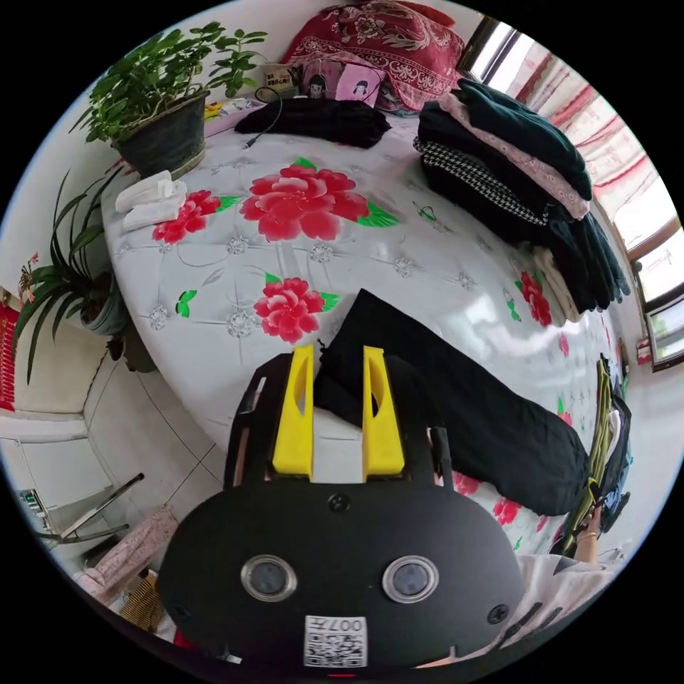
- Which is the closer of the two, the spot at pixel (286,457) or the spot at pixel (240,348)?
- The spot at pixel (286,457).
- Could you figure out which of the spot at pixel (350,511) and the spot at pixel (288,318) is farther away?
- The spot at pixel (288,318).
- Let me know the depth of the spot at pixel (213,246).
- Around 22.0 cm.
- How far away does the spot at pixel (455,206) sit from the point where this was shot?
- Around 33.7 cm.
- Tell me the distance between the camera and the spot at pixel (516,413).
- Around 24.6 cm.
